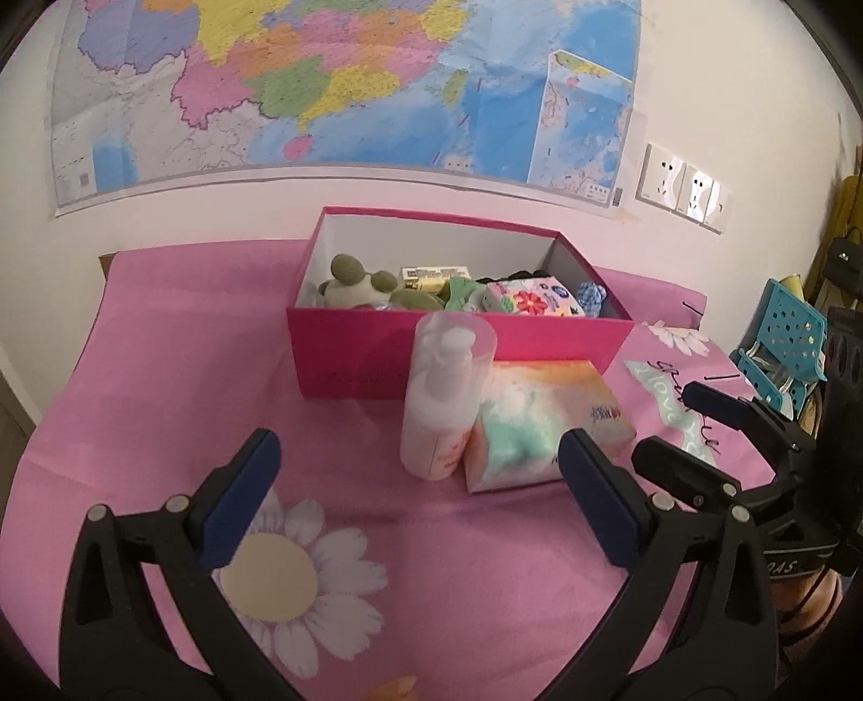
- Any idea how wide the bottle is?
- 4.2 centimeters.
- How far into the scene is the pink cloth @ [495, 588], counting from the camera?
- 15.8 centimeters.
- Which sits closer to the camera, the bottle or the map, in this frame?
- The bottle.
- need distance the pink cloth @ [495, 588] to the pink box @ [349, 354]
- 18.8 centimeters.
